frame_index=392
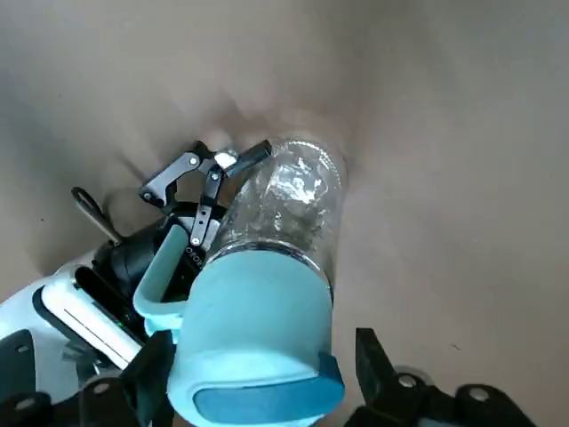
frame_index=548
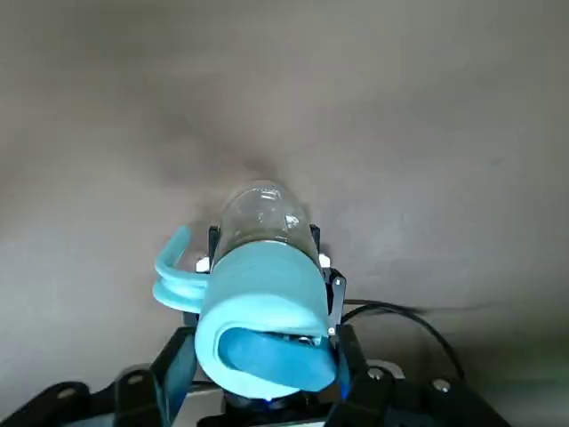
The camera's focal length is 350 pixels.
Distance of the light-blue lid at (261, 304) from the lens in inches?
5.3 inches
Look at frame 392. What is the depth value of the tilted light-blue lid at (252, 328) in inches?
4.6 inches
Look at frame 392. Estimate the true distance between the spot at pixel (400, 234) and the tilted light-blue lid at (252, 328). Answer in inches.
8.7 inches
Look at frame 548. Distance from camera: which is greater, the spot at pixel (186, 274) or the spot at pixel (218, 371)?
the spot at pixel (186, 274)
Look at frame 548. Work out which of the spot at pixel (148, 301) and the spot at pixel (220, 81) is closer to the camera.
the spot at pixel (220, 81)
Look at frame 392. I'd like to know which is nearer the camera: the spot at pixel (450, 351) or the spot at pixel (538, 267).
the spot at pixel (538, 267)
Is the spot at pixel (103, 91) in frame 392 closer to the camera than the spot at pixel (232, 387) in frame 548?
no
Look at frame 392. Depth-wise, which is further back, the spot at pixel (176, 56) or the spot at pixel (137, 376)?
the spot at pixel (176, 56)
